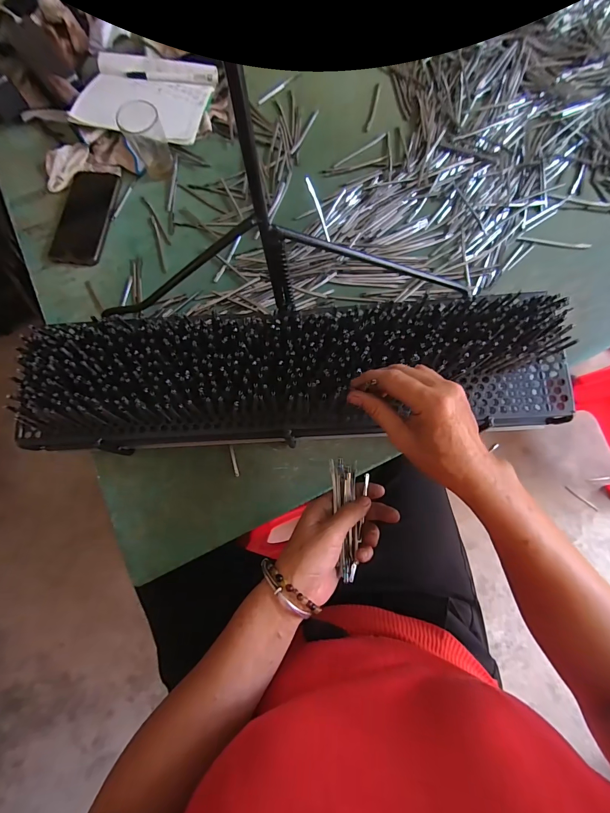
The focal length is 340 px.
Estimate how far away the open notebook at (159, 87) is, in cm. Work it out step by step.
Edge pixels: (83, 89), (204, 114)
True span parallel to the image plane ≈ 20.1 cm
Apparent span = √((204 - 83)² + (114 - 89)²) = 124 px
Depth = focal length · true span / apparent span = 340 · 20.1 / 124 = 55.1 cm
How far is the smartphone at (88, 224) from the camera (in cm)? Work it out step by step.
Edge pixels: (99, 173), (71, 265)
True span parallel to the image plane ≈ 15.0 cm
Apparent span = √((99 - 71)² + (265 - 173)²) = 96 px
Depth = focal length · true span / apparent span = 340 · 15.0 / 96 = 53.1 cm
